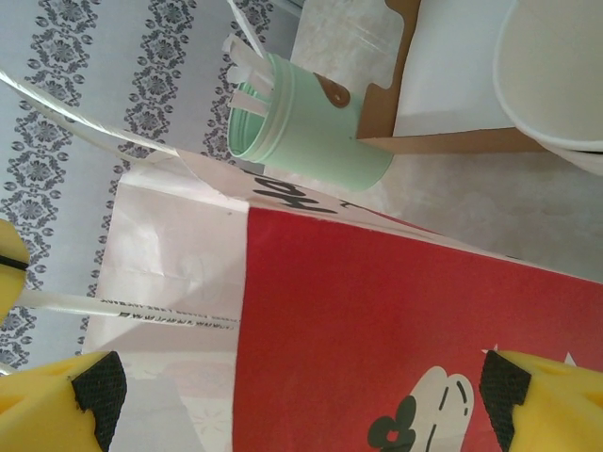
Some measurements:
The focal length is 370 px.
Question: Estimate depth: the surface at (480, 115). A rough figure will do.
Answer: 12 in.

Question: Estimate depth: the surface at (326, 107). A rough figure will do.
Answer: 14 in.

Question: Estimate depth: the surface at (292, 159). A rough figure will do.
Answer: 15 in.

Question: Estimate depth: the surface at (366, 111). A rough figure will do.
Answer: 15 in.

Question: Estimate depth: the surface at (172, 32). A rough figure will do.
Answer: 24 in.

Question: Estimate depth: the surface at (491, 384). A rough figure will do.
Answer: 4 in.

